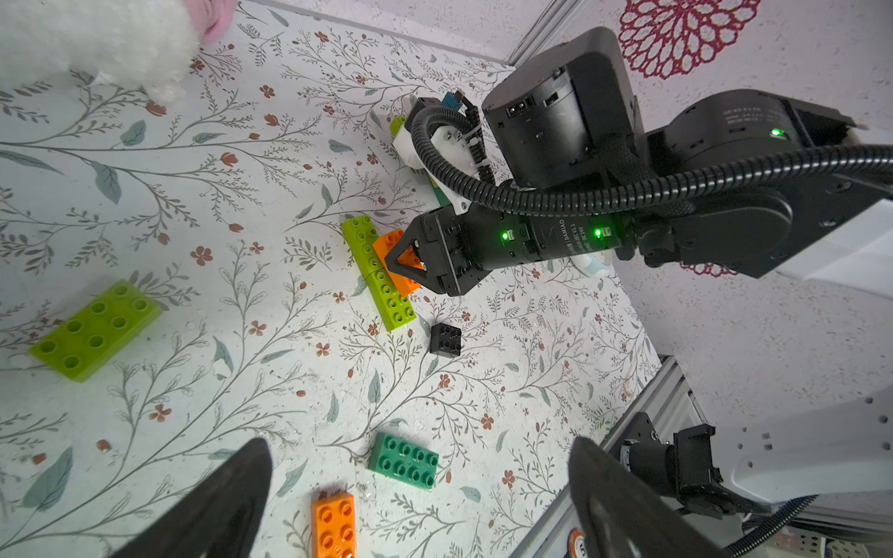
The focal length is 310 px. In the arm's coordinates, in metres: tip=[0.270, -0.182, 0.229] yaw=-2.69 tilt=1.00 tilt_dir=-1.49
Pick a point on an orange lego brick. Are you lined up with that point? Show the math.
Orange lego brick: at (333, 531)
Where the gripper would land if it went straight down: (296, 437)
Error right in the picture ≈ 0.035 m
Error up in the picture ≈ -0.065 m
Picture right, in the arm's axes = (cos(yaw), sin(yaw)) = (cos(-2.69), sin(-2.69)) = (-0.900, -0.436)
Picture up, in the arm's axes = (-sin(yaw), cos(yaw)) = (0.436, -0.900)
Move = error right × picture right + error up × picture up = 0.035 × (-0.900, -0.436) + (-0.065) × (0.436, -0.900) = (-0.060, 0.043) m
Target = tip + move = (0.270, -0.182) + (-0.060, 0.043) = (0.210, -0.139) m
Length of the move = √((-0.060)² + 0.043²) = 0.074 m
Lined up (within 0.02 m)? 0.074 ≥ 0.02, so no
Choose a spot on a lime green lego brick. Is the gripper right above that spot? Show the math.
Lime green lego brick: at (88, 340)
Where the gripper would land if it went straight down: (296, 437)
Error right in the picture ≈ -0.151 m
Error up in the picture ≈ 0.059 m
Picture right, in the arm's axes = (cos(yaw), sin(yaw)) = (cos(-2.69), sin(-2.69)) = (-0.900, -0.436)
Picture up, in the arm's axes = (-sin(yaw), cos(yaw)) = (0.436, -0.900)
Move = error right × picture right + error up × picture up = -0.151 × (-0.900, -0.436) + 0.059 × (0.436, -0.900) = (0.162, 0.013) m
Target = tip + move = (0.270, -0.182) + (0.162, 0.013) = (0.432, -0.169) m
Length of the move = √(0.162² + 0.013²) = 0.163 m
Lined up (within 0.02 m)? 0.163 ≥ 0.02, so no
